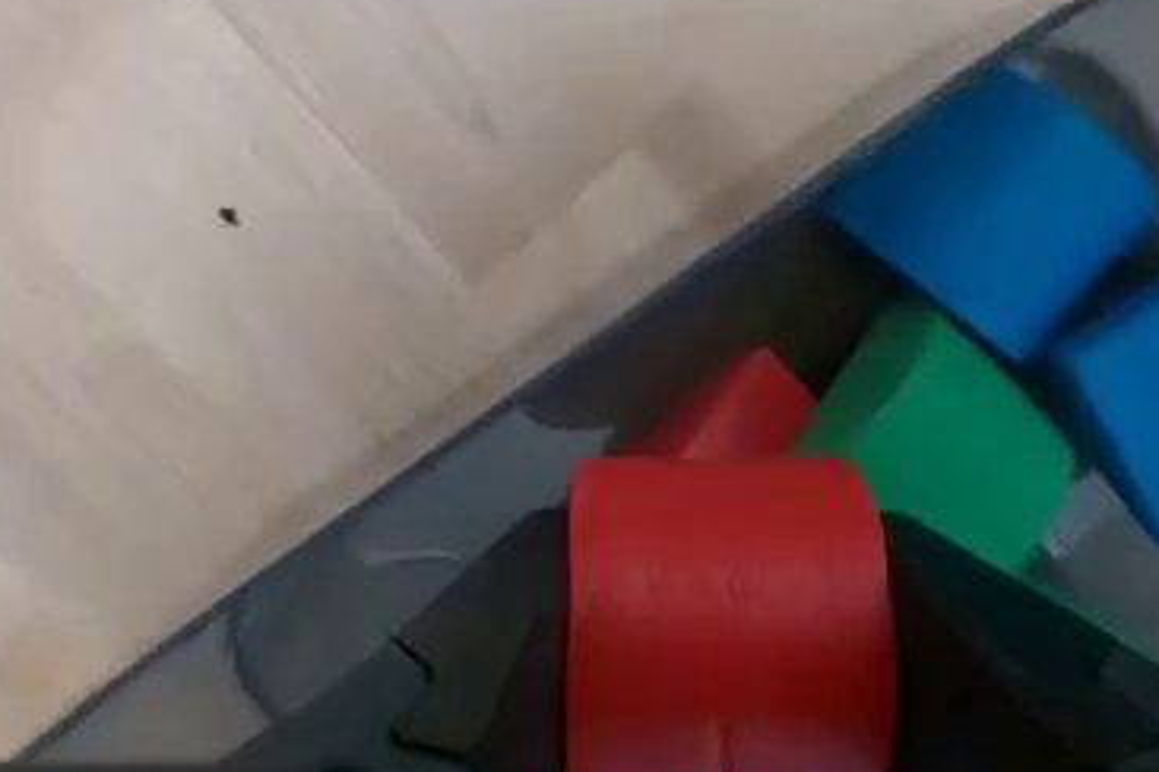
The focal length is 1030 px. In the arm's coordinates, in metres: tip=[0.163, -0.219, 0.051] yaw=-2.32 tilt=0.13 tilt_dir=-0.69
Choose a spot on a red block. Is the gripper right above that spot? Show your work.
Red block: pixel (729, 631)
Spot straight below the gripper: (724, 553)
Offset right in the picture ≈ -0.001 m
Offset up in the picture ≈ 0.001 m
Picture right, in the arm's axes = (cos(yaw), sin(yaw)) = (cos(-2.32), sin(-2.32)) = (-0.681, -0.732)
Picture up, in the arm's axes = (-sin(yaw), cos(yaw)) = (0.732, -0.681)
Move = offset right × picture right + offset up × picture up = -0.001 × (-0.681, -0.732) + 0.001 × (0.732, -0.681) = (0.001, 0.000) m
Goal = tip + move = (0.163, -0.219) + (0.001, 0.000) = (0.164, -0.219) m
Distance to move = √(0.001² + 0.000²) = 0.001 m
Lined up (within 0.02 m)? 0.001 < 0.02, so yes
